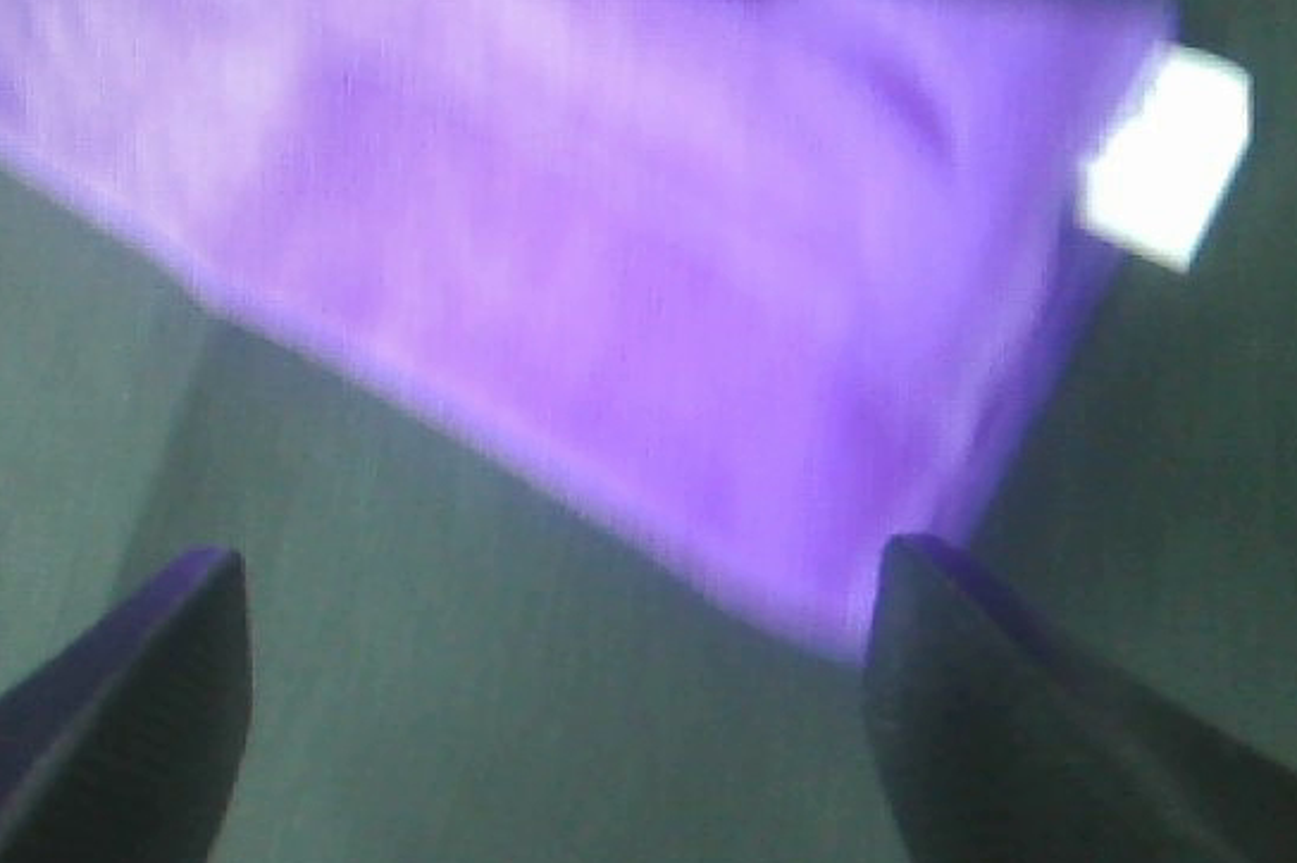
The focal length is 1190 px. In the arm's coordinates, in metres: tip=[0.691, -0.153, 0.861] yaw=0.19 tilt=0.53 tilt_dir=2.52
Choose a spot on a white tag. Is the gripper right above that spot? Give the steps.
White tag: at (1157, 177)
Where the gripper would land: (766, 490)
Gap right in the picture: about 0.067 m
Gap up in the picture: about 0.058 m
Picture right, in the arm's axes = (cos(yaw), sin(yaw)) = (cos(0.19), sin(0.19)) = (0.982, 0.189)
Picture up, in the arm's axes = (-sin(yaw), cos(yaw)) = (-0.189, 0.982)
Move = gap right * picture right + gap up * picture up = 0.067 * (0.982, 0.189) + 0.058 * (-0.189, 0.982) = (0.055, 0.070) m
New position = tip + move = (0.691, -0.153) + (0.055, 0.070) = (0.746, -0.083) m
Length of the move = sqrt(0.055^2 + 0.070^2) = 0.089 m
Lined up (within 0.02 m)? 0.089 >= 0.02, so no
